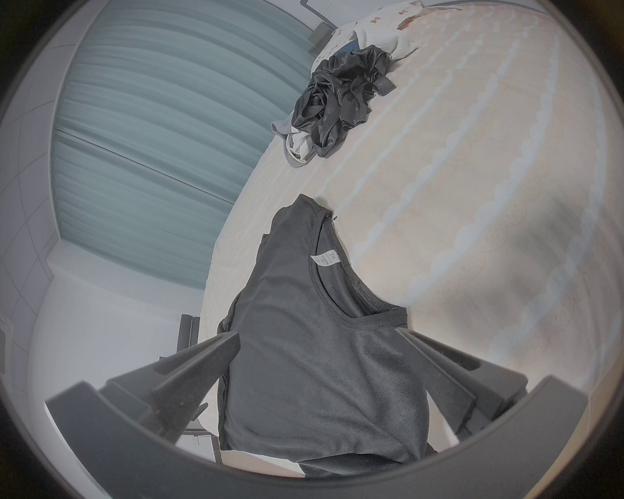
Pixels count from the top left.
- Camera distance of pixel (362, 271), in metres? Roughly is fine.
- 0.18 metres
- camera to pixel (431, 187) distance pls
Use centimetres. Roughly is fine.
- 14 centimetres
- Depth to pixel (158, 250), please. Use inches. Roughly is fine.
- 67 inches
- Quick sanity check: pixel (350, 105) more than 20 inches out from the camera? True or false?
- false
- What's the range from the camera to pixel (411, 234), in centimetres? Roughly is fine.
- 15 centimetres
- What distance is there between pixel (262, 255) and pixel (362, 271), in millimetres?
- 237 millimetres
